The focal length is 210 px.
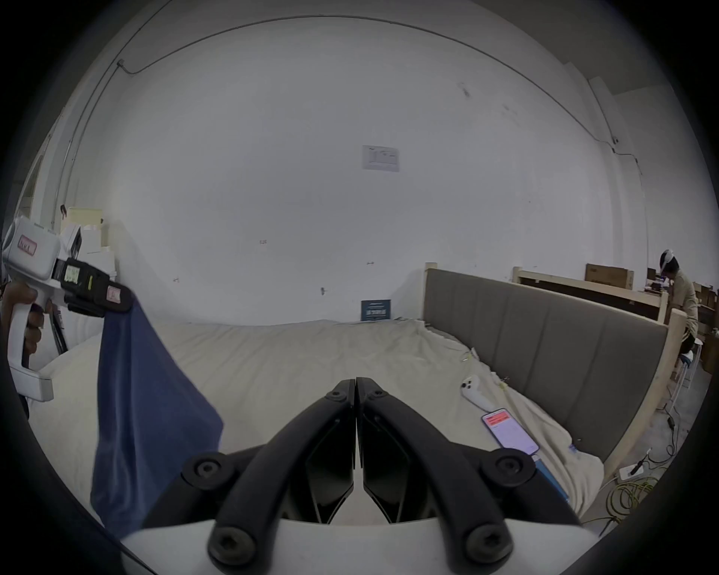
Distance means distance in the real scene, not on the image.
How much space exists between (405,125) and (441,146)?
0.913ft

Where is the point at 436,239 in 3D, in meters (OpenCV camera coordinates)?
(0.474, -0.301, 1.251)

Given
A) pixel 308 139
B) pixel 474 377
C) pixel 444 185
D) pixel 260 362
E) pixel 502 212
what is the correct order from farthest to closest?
pixel 502 212
pixel 444 185
pixel 308 139
pixel 260 362
pixel 474 377

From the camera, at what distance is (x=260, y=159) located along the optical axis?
3.308ft

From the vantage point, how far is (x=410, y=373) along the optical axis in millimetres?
635

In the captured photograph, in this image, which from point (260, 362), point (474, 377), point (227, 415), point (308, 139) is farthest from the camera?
point (308, 139)

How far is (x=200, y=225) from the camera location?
3.323 feet

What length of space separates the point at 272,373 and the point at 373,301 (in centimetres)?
75.3

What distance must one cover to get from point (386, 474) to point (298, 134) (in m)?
1.424

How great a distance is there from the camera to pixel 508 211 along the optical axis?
1302 millimetres

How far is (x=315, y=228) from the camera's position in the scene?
113.4 cm

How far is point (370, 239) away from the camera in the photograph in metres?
1.191

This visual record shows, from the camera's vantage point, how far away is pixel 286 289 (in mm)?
1161

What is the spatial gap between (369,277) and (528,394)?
97.3cm

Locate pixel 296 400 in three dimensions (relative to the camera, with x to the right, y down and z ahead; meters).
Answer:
(-0.173, 0.305, 0.510)

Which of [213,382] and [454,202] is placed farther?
[454,202]

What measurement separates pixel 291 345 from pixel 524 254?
178.4cm

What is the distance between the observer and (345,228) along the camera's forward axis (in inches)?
45.66

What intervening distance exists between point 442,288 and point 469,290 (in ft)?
0.703

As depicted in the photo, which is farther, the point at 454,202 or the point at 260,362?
the point at 454,202

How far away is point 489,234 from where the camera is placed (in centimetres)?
130.5

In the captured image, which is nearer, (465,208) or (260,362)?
(260,362)

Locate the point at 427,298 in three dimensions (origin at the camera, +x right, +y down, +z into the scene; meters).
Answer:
(0.371, 0.056, 1.138)
